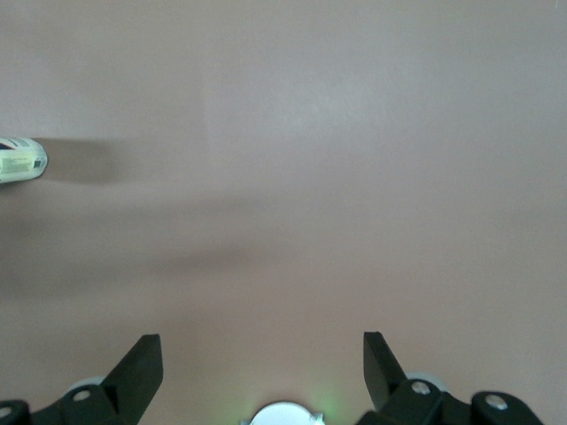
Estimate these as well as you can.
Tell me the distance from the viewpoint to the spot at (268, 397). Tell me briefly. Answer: Estimated at 744 millimeters.
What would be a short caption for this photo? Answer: Open robot gripper over a mostly bare surface
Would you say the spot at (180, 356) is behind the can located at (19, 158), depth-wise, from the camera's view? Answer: yes
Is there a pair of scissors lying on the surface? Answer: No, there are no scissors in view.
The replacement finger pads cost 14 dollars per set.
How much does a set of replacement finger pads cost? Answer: A set costs 14 dollars.
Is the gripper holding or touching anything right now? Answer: No, nothing is between the gripper's fingers.
